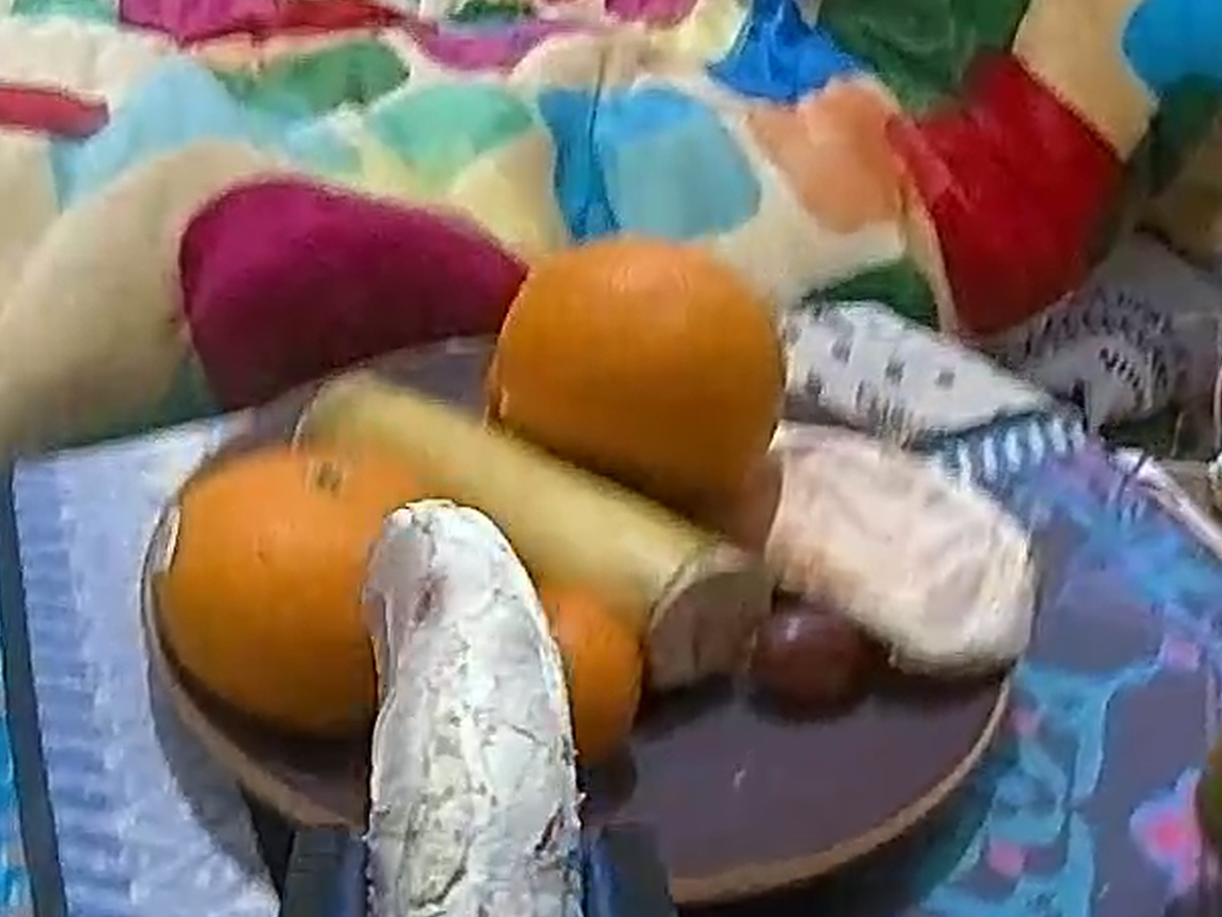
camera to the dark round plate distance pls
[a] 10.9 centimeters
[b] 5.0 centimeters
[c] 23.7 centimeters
[c]
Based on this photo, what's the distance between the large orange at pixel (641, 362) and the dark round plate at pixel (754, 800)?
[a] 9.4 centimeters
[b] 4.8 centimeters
[a]
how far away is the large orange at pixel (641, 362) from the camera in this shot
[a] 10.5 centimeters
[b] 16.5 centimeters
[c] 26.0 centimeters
[c]
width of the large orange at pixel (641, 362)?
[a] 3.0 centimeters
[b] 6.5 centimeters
[b]
